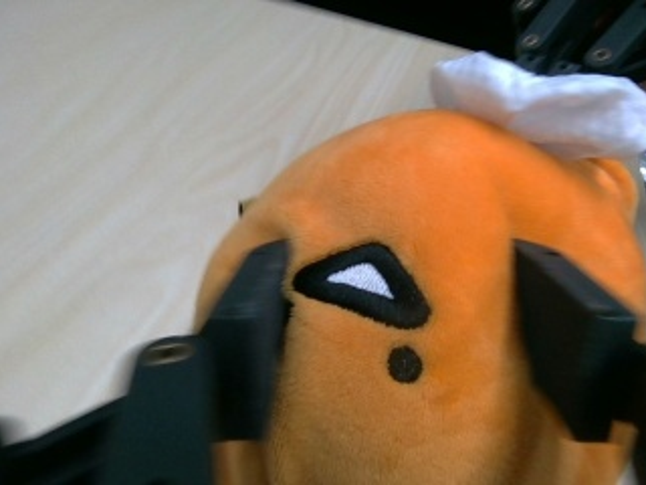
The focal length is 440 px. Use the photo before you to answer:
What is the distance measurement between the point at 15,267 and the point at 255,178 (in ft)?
0.381

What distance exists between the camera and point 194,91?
305mm

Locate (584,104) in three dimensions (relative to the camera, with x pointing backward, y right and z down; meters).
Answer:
(-0.114, 0.072, -0.038)

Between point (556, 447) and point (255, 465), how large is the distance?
53 mm

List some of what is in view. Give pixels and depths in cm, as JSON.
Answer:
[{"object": "plush toy", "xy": [418, 190], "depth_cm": 8.7}]

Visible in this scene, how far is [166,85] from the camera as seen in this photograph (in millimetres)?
307

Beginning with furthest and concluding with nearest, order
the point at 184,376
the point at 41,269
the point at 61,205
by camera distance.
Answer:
the point at 61,205, the point at 41,269, the point at 184,376

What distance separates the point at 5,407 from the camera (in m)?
0.159

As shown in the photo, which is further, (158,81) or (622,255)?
(158,81)

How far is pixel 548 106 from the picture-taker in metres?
0.116

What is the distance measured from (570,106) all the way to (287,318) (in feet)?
0.315

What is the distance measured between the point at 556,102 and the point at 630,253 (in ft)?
0.154

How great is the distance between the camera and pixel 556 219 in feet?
0.300

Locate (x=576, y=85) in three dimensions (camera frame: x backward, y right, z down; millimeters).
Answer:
(-114, 70, -43)

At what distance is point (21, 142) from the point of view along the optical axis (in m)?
0.255

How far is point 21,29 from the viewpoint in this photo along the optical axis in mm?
344

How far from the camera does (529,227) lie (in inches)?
3.59
